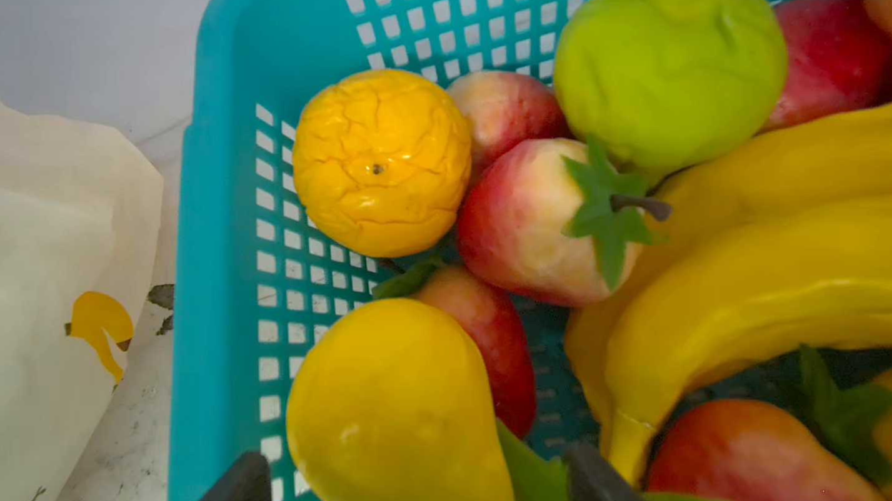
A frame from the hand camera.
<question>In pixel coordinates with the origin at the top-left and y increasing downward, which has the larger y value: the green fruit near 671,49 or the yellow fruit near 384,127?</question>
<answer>The yellow fruit</answer>
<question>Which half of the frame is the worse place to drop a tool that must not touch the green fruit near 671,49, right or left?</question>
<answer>Right</answer>
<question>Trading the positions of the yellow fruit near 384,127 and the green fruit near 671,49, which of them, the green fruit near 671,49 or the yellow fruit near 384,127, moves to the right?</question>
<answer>The yellow fruit</answer>
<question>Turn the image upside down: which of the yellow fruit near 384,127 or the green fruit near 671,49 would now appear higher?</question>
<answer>The yellow fruit</answer>
